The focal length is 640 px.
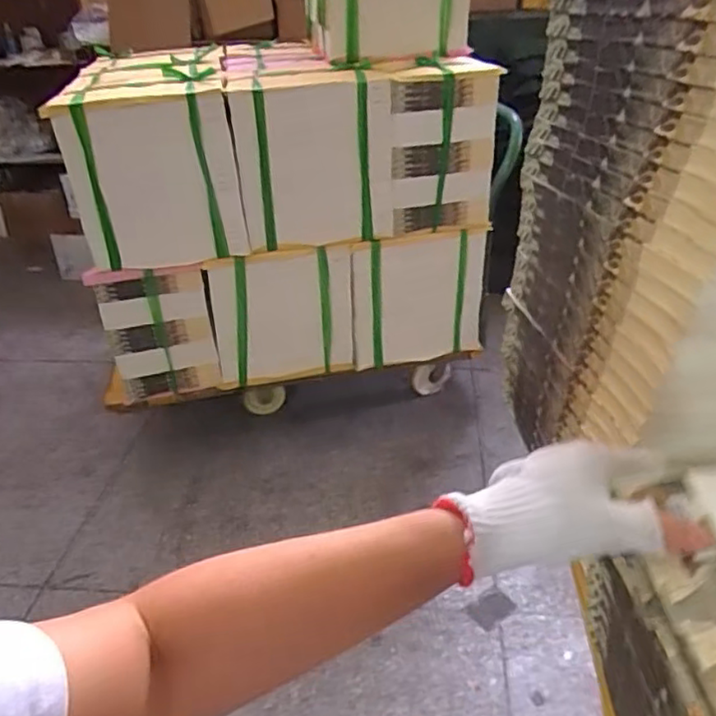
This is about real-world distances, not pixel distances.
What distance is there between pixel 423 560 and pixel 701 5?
0.35 meters

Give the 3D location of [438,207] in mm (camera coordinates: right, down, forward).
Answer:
(210, -393, 1650)

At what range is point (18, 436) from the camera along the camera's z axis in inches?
81.23

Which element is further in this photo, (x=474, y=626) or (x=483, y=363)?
(x=483, y=363)

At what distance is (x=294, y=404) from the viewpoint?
213.2 centimetres

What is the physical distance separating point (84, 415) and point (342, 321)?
3.062ft

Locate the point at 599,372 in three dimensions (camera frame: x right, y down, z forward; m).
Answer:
(0.186, 0.011, 0.492)

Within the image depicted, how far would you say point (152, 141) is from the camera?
142.7cm

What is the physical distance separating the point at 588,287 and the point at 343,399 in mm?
1660

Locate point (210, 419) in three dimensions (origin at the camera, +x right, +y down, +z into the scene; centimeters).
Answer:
(-47.7, 19.9, 208.0)

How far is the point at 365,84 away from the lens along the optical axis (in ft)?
4.76

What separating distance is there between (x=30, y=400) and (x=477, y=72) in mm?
1781

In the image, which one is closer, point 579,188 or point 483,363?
point 579,188

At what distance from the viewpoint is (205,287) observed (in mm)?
1622

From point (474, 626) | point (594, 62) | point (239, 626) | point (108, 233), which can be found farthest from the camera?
point (108, 233)

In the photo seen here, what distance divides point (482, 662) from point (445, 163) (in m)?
1.14

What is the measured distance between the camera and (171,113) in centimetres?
138.1

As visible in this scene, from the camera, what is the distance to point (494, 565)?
0.35 m

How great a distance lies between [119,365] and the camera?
1699 mm

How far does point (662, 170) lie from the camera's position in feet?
1.32

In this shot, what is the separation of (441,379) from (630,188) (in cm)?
169.9

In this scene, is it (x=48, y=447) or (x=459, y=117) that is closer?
(x=459, y=117)

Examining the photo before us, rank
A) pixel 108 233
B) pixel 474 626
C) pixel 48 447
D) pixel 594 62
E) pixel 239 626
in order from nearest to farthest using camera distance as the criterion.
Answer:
pixel 239 626, pixel 594 62, pixel 474 626, pixel 108 233, pixel 48 447
